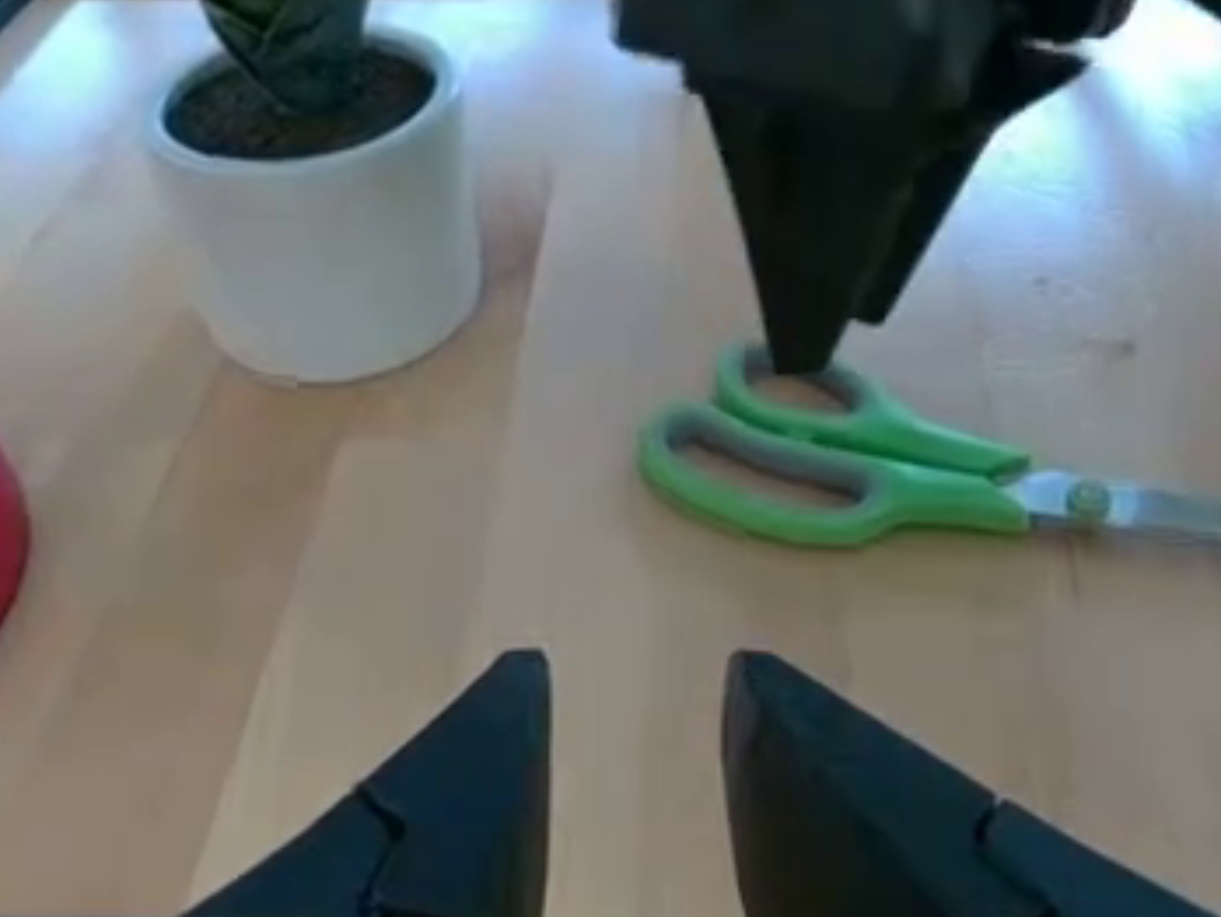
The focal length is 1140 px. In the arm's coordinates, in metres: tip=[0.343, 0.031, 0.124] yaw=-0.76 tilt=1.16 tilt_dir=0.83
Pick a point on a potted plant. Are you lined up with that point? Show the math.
Potted plant: pixel (306, 148)
Going straight down, the gripper lands: below the image
Offset right in the image ~ -0.079 m
Offset up in the image ~ 0.241 m
Image right, in the arm's axes = (cos(yaw), sin(yaw)) = (cos(-0.76), sin(-0.76)) = (0.725, -0.689)
Image up, in the arm's axes = (-sin(yaw), cos(yaw)) = (0.689, 0.725)
Move = offset right * image right + offset up * image up = -0.079 * (0.725, -0.689) + 0.241 * (0.689, 0.725) = (0.109, 0.229) m
New position = tip + move = (0.343, 0.031) + (0.109, 0.229) = (0.452, 0.260) m
Distance to move = sqrt(0.109**2 + 0.229**2) = 0.254 m
Lined up (within 0.02 m)? 0.254 >= 0.02, so no
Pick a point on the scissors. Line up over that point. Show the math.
Scissors: pixel (914, 470)
Going straight down, the gripper lands: below the image
Offset right in the image ~ 0.085 m
Offset up in the image ~ 0.161 m
Image right, in the arm's axes = (cos(yaw), sin(yaw)) = (cos(-0.76), sin(-0.76)) = (0.725, -0.689)
Image up, in the arm's axes = (-sin(yaw), cos(yaw)) = (0.689, 0.725)
Move = offset right * image right + offset up * image up = 0.085 * (0.725, -0.689) + 0.161 * (0.689, 0.725) = (0.173, 0.058) m
New position = tip + move = (0.343, 0.031) + (0.173, 0.058) = (0.516, 0.089) m
Distance to move = sqrt(0.173**2 + 0.058**2) = 0.182 m
Lined up to begin with (within 0.02 m)? 0.182 >= 0.02, so no
